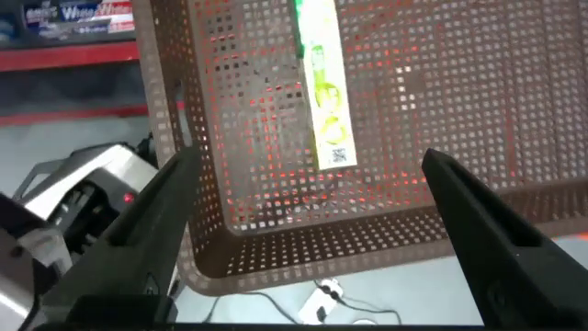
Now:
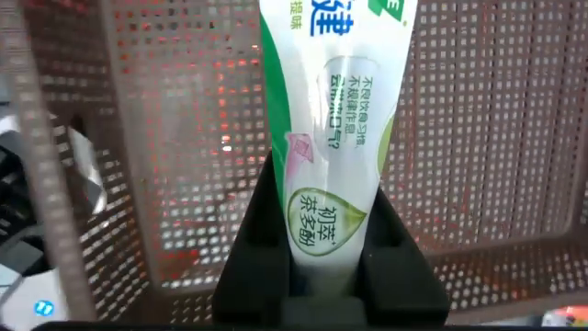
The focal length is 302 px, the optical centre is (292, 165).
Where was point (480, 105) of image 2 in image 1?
[502, 51]
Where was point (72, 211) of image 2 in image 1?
[173, 139]
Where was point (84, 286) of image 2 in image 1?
hidden
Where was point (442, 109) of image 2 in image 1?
[465, 58]
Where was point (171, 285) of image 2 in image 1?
[241, 228]
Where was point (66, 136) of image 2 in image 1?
[169, 86]
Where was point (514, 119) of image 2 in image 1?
[540, 59]
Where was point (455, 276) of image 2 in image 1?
hidden
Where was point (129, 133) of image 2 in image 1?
[207, 99]
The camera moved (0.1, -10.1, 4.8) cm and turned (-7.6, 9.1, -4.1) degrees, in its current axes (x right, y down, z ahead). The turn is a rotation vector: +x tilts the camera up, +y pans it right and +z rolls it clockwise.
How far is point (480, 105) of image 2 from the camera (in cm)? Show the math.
Same point in image 1: (502, 51)
Lens distortion: small
With the camera's turn undone = (502, 51) rotated by (7.6, -9.1, 4.1) degrees = (455, 30)
Disparity in y = 30 − 105 = -75 px
Pixels from centre = 30 − 165 = -135 px
Depth = (focal length × move down − pixels from centre × move ahead) ÷ disparity = (302 × (-10.1) − (-135) × 4.8) ÷ (-75) = (-3050.2 − (-648)) ÷ (-75) = -2402.2 ÷ (-75) = 32.0 cm
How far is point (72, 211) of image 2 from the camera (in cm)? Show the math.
Same point in image 1: (173, 139)
Lens distortion: small
With the camera's turn undone = (173, 139) rotated by (7.6, -9.1, 4.1) degrees = (114, 83)
Disparity in y = 83 − 211 = -128 px
Pixels from centre = 83 − 165 = -82 px
Depth = (focal length × move down − pixels from centre × move ahead) ÷ disparity = (302 × (-10.1) − (-82) × 4.8) ÷ (-128) = (-3050.2 − (-393.6)) ÷ (-128) = -2656.6 ÷ (-128) = 20.8 cm
